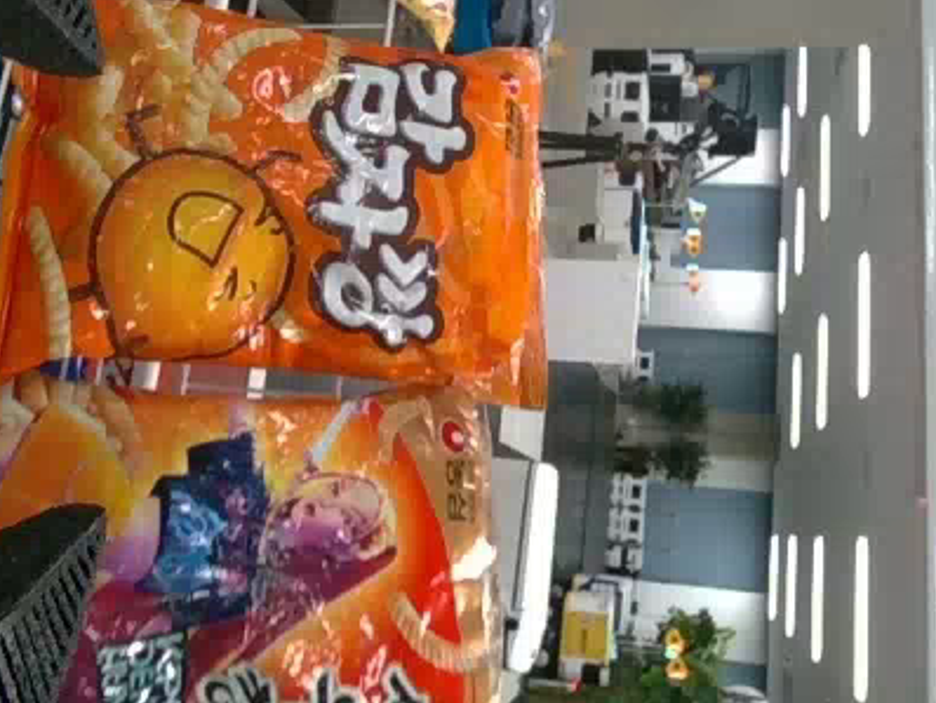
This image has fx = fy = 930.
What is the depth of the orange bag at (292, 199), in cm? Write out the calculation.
Real size ≈ 21.4 cm
Opposite edges: (5, 188), (541, 209)
Size in pixels = √((541 − 5)² + (209 − 188)²) = 536 px
Distance = focal length × real size / size in pixels = 930 × 21.4 / 536 = 37.1 cm
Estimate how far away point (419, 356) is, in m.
0.390
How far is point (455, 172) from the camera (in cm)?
38.4
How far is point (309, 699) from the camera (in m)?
0.340
